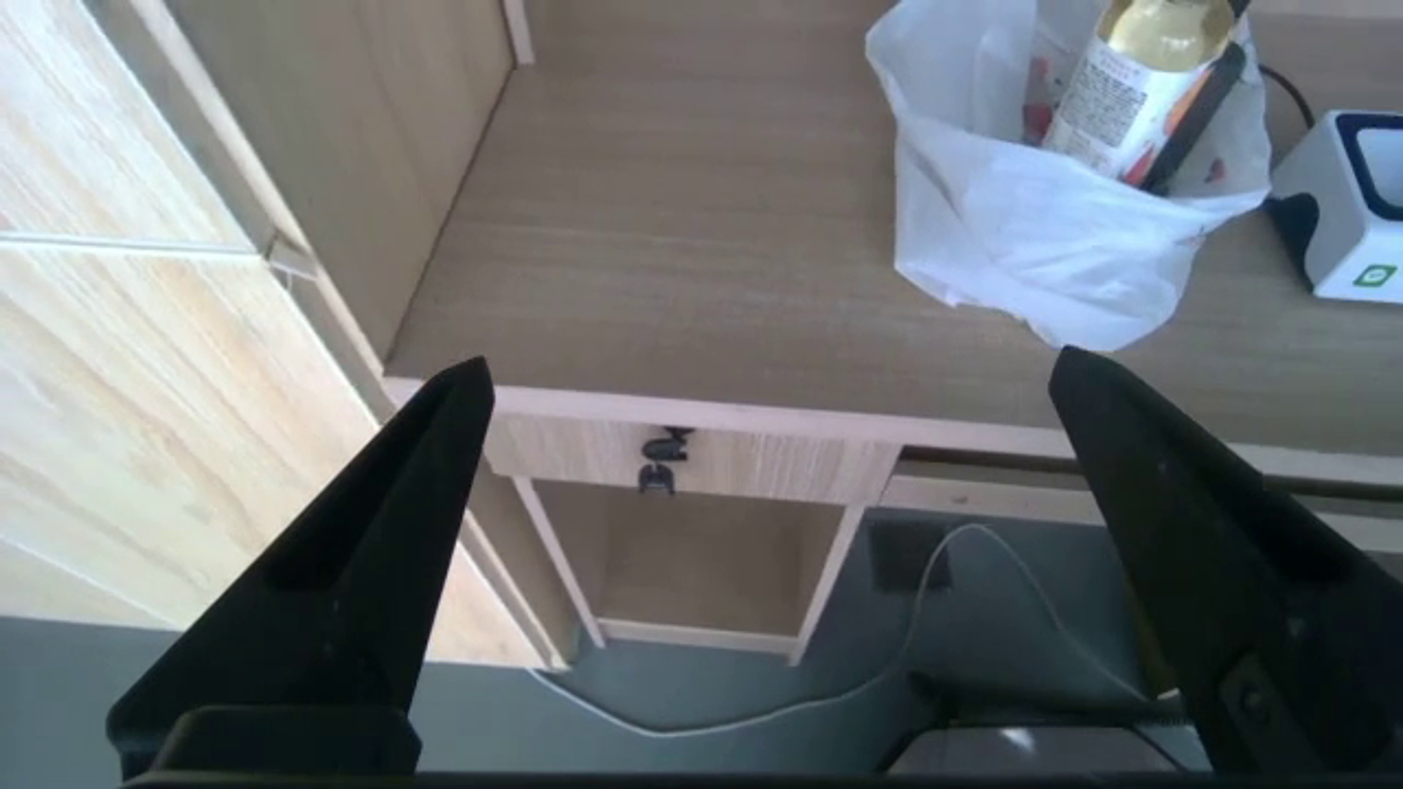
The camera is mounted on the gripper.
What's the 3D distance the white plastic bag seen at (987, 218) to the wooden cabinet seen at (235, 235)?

14.4 inches

